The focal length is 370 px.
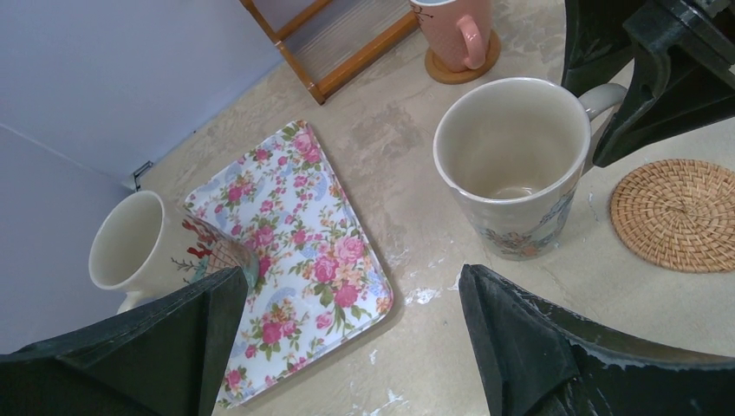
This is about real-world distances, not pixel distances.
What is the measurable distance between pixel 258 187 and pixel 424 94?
241mm

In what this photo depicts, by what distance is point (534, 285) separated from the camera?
12.42 inches

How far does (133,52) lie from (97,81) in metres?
0.07

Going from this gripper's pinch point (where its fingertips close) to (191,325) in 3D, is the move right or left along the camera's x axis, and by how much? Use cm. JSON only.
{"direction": "left", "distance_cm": 4.3}

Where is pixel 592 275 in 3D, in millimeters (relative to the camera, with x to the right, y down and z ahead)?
(179, 52, 302)

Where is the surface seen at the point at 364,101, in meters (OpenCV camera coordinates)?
(-0.011, -0.143, 0.484)

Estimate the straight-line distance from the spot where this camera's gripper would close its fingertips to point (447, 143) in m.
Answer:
0.14

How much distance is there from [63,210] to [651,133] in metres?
0.65

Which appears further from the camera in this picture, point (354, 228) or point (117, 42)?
point (117, 42)

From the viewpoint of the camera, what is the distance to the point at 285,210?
45.4cm

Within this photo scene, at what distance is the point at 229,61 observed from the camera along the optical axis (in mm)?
585

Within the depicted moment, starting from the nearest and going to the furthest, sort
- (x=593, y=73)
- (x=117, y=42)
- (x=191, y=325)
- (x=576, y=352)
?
(x=576, y=352) → (x=191, y=325) → (x=593, y=73) → (x=117, y=42)

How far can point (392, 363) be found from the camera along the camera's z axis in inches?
13.14

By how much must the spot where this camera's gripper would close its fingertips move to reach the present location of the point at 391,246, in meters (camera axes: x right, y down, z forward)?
(0.026, 0.011, 0.235)

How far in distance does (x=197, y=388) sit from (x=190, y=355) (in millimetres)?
12

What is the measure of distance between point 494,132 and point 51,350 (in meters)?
0.27

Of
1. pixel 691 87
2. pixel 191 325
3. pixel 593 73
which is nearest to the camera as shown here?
pixel 191 325

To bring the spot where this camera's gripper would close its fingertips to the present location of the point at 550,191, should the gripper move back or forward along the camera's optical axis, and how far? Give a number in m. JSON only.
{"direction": "forward", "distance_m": 0.055}

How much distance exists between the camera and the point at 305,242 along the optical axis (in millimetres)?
422

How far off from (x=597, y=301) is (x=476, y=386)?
4.65 inches

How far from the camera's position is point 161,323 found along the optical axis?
0.09 meters

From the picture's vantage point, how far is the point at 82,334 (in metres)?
0.08

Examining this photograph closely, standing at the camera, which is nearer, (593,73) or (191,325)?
(191,325)

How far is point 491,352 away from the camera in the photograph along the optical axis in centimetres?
11.8

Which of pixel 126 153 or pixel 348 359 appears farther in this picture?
pixel 126 153

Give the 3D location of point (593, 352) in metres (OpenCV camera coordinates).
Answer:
(0.039, 0.025, 0.065)

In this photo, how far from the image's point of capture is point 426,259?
14.27 inches
